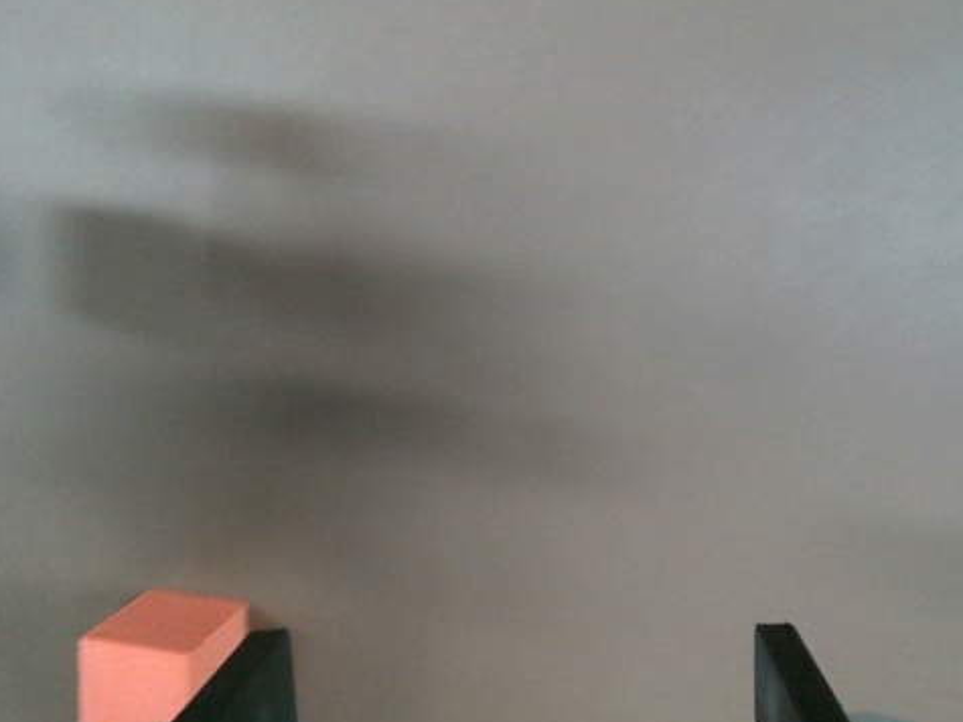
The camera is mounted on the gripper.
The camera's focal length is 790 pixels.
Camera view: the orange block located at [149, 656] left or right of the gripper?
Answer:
The answer is left.
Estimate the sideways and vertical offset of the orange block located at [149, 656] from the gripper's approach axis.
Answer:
You'd move 20.2 centimetres left and 11.9 centimetres down.
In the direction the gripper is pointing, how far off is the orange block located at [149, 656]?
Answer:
Roughly 21.5 centimetres.
